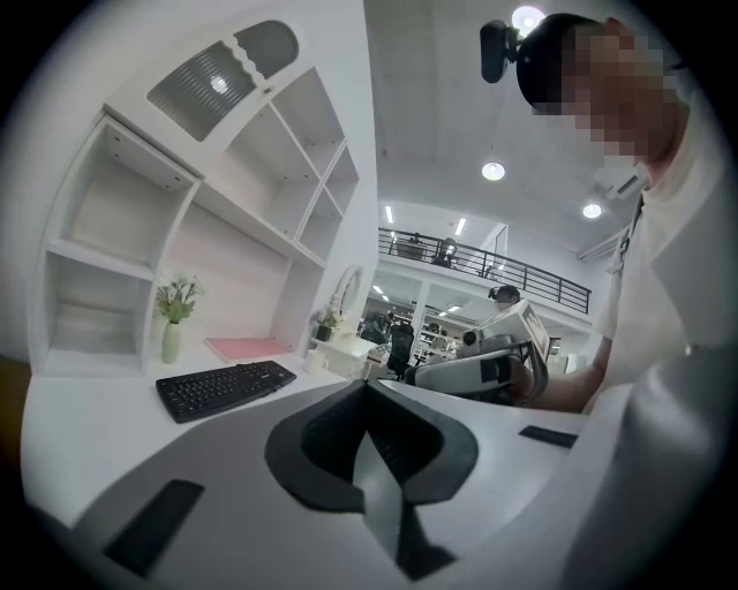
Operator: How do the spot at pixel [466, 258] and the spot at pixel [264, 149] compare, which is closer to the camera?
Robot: the spot at pixel [264, 149]
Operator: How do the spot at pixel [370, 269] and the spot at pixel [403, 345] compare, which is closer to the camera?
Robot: the spot at pixel [370, 269]
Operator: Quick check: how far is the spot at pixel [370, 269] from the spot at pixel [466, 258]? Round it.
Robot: 3.1 m
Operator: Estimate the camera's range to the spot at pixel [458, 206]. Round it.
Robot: 4.1 m
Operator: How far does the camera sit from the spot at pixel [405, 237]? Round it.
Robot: 4.7 m
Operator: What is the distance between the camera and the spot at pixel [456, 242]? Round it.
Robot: 4.4 m
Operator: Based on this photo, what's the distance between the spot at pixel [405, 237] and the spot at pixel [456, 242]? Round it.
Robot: 1.4 m
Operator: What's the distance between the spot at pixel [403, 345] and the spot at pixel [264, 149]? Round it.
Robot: 2.9 m
